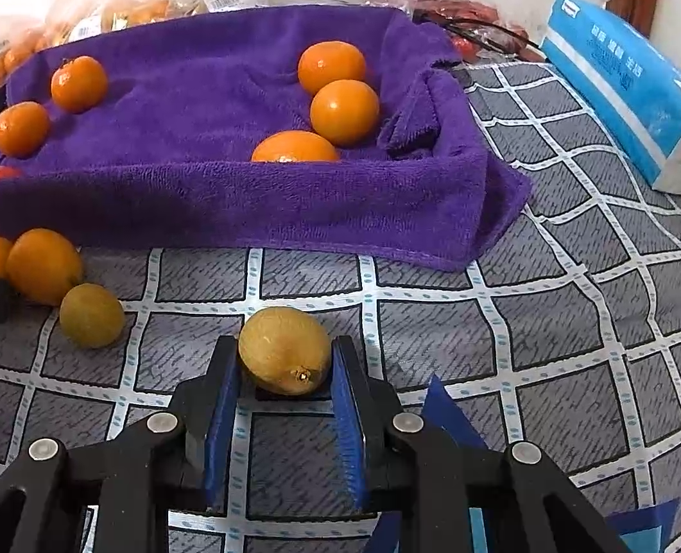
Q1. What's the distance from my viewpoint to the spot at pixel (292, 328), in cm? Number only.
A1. 11.0

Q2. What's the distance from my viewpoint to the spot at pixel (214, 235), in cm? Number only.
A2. 14.5

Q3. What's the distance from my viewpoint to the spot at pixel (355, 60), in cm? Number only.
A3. 19.9

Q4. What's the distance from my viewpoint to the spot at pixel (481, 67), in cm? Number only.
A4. 24.6

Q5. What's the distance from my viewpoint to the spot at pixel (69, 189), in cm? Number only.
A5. 12.8

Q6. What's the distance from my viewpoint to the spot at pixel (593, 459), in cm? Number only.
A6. 9.8

